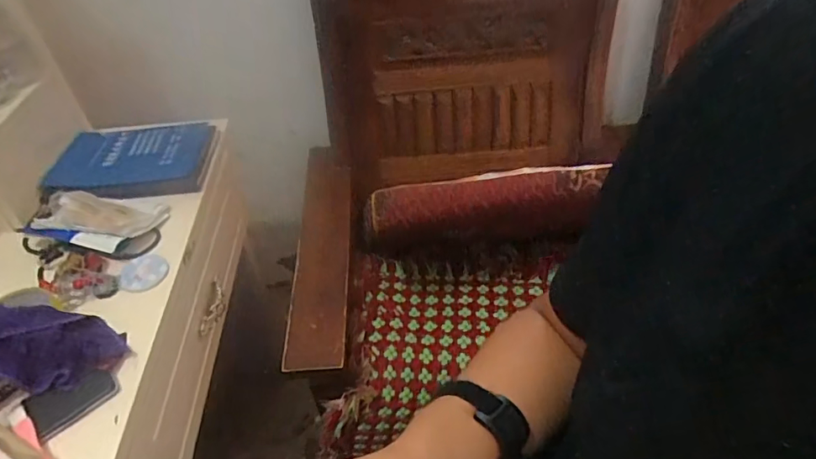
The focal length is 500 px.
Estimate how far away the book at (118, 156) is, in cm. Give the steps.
Edge pixels: (47, 171), (209, 157)
Physical size ≈ 25.9 cm
Size in the image = √((209 − 47)² + (171 − 157)²) = 163 px
Distance = focal length × physical size / size in the image = 500 × 25.9 / 163 = 79.4 cm
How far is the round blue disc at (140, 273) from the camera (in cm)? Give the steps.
Edge pixels: (118, 283), (169, 265)
Physical size ≈ 7.1 cm
Size in the image = √((169 − 118)² + (283 − 265)²) = 54 px
Distance = focal length × physical size / size in the image = 500 × 7.1 / 54 = 65.7 cm
